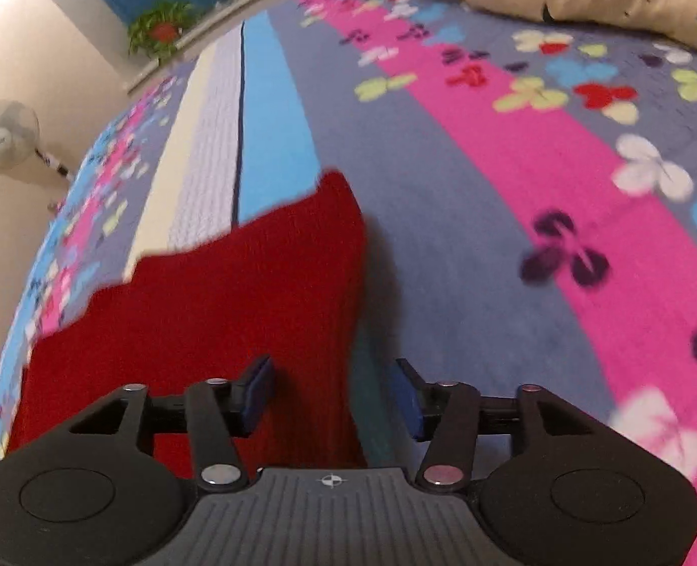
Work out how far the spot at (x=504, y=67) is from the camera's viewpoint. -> 0.347m
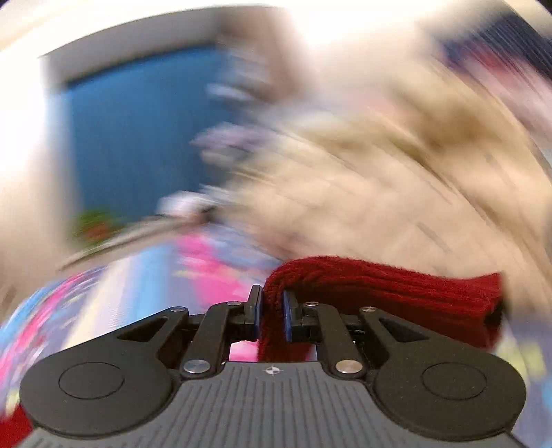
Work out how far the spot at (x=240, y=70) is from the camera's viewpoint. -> 2.116m
